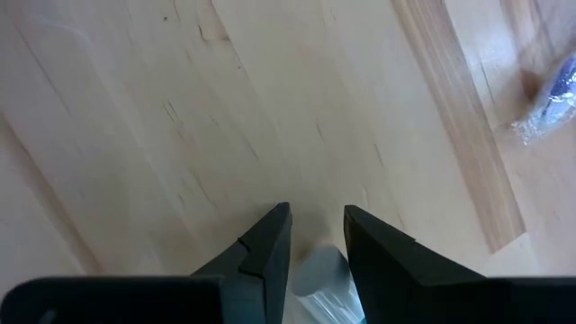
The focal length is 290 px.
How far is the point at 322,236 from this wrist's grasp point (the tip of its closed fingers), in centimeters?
1.1

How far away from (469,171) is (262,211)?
0.302 feet

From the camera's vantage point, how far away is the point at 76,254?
0.097 meters

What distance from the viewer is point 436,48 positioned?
4.72 inches

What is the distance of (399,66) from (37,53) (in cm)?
12.6

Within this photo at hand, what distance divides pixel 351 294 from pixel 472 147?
82mm

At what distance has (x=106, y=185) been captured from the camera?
97 mm

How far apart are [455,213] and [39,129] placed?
0.160 m

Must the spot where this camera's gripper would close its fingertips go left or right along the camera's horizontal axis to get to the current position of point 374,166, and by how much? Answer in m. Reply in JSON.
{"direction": "right", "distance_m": 0.024}

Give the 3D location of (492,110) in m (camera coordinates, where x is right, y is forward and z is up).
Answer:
(0.089, 0.128, 0.024)

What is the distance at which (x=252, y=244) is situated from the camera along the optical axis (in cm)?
7.3

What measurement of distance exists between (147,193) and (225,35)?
6.1 cm

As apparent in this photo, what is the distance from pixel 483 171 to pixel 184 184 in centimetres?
12.6

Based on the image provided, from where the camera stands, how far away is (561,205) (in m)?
0.140

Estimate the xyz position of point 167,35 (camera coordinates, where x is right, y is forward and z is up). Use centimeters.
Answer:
(-4.2, 9.8, 4.4)

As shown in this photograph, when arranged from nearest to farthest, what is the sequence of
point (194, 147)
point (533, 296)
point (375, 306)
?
point (533, 296)
point (375, 306)
point (194, 147)

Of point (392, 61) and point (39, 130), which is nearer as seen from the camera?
point (39, 130)

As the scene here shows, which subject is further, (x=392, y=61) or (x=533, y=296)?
(x=392, y=61)

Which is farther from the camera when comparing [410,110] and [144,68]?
[410,110]

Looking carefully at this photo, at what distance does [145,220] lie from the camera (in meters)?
0.100

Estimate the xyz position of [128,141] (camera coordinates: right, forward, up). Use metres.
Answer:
(-0.055, 0.098, 0.008)

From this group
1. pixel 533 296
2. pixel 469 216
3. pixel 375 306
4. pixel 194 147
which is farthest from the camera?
pixel 469 216

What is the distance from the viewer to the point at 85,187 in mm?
96

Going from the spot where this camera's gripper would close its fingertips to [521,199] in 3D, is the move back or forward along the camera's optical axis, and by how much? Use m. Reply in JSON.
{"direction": "forward", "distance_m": 0.025}

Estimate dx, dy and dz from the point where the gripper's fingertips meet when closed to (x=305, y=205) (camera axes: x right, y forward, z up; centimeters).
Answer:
(-0.4, 0.3, 0.3)

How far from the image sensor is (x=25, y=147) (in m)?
0.091

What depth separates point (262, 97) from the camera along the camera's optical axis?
0.348 feet
